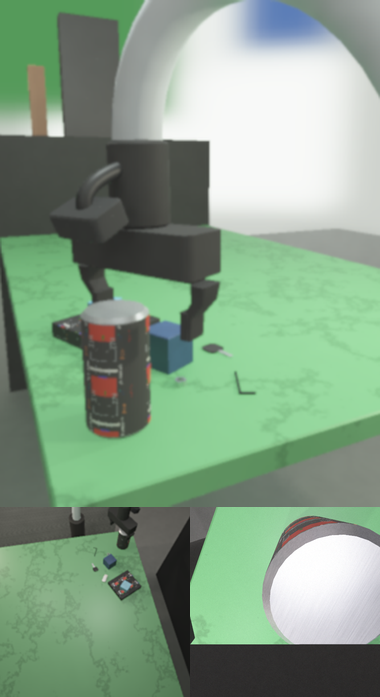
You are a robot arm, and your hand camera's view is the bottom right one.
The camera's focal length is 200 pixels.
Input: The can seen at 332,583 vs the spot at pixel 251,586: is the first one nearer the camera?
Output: yep
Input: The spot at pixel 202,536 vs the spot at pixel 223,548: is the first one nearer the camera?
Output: nope
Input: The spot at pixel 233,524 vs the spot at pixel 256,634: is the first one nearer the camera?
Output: yep
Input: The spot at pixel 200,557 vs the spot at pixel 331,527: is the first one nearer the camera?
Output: nope
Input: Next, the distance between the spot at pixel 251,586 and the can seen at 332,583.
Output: Just about 14.4 centimetres.
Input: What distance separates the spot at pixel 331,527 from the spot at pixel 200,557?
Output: My estimate is 16.6 centimetres.
